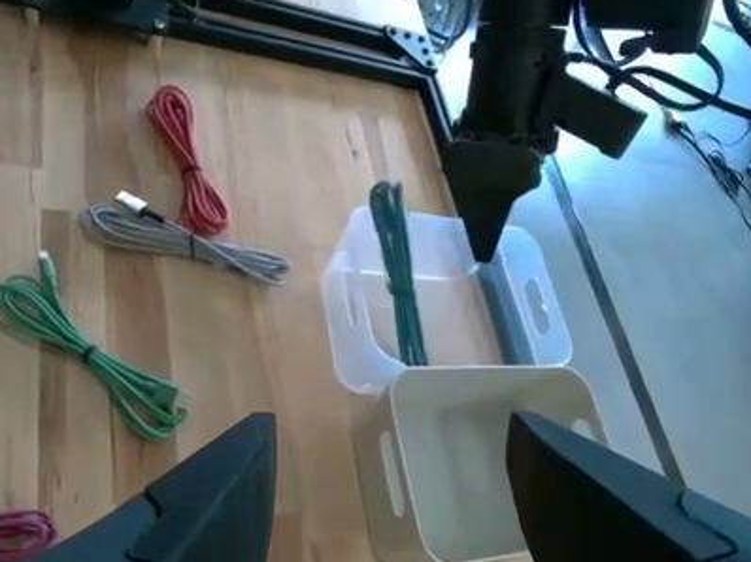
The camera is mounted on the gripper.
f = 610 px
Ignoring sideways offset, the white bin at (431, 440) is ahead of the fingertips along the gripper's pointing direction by 35.7 cm.
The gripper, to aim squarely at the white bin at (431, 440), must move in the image down.
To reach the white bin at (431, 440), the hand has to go right.
